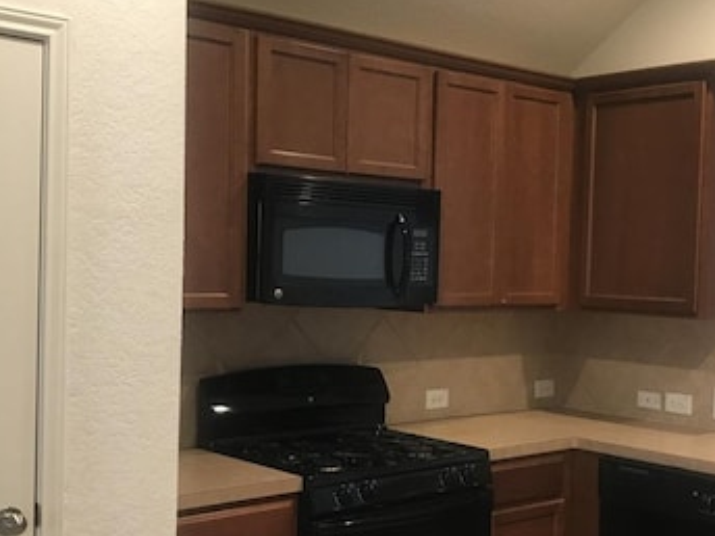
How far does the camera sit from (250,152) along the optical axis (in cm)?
344

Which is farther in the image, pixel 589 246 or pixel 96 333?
pixel 589 246

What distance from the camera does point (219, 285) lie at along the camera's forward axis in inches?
133

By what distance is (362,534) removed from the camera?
3.21 m

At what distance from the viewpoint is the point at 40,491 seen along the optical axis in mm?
2446

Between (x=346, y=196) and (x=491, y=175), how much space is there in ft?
2.53

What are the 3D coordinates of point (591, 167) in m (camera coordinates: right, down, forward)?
(0.94, -0.41, 4.31)

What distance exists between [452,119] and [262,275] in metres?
1.03

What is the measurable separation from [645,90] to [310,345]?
161cm

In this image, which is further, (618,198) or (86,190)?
(618,198)

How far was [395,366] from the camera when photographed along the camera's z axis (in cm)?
420

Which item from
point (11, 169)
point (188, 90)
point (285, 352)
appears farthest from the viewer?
point (285, 352)

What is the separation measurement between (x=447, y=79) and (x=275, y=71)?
30.2 inches

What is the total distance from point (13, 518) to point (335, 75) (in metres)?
1.84

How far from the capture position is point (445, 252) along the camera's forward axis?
3998 millimetres

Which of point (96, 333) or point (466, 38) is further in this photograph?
point (466, 38)

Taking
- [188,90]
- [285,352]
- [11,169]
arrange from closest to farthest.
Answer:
[11,169] < [188,90] < [285,352]

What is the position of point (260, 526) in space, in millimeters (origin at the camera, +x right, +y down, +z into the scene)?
(-273, 735, 3061)

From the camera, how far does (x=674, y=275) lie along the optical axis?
13.1 feet

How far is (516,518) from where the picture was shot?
148 inches

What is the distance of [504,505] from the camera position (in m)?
3.72

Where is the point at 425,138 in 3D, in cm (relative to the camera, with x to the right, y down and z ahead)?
(25, -47, 390)

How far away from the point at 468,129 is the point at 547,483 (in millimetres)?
1343
